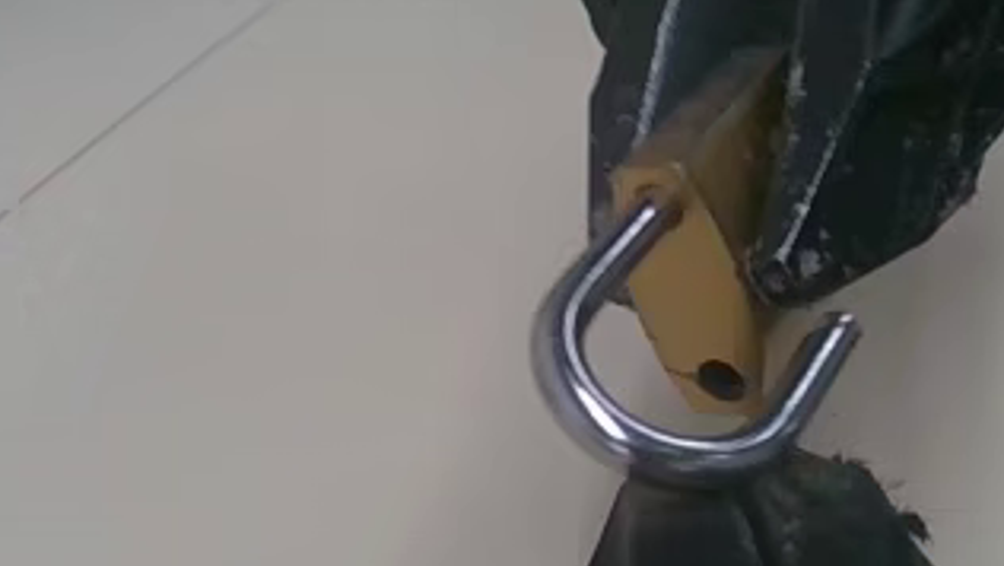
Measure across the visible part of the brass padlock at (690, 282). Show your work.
Real size ≈ 2.5 cm
Edge pixels: (686, 399), (698, 94)
Size in pixels = √((698 − 686)² + (399 − 94)²) = 305 px
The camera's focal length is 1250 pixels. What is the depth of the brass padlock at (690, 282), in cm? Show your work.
Depth = focal length × real size ÷ size in pixels = 1250 × 2.5 ÷ 305 = 10.2 cm
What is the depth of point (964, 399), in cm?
24.7
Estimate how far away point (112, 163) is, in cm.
36.3
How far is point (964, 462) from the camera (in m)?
0.232
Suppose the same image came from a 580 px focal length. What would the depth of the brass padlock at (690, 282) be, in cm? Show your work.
Depth = focal length × real size ÷ size in pixels = 580 × 2.5 ÷ 305 = 4.8 cm
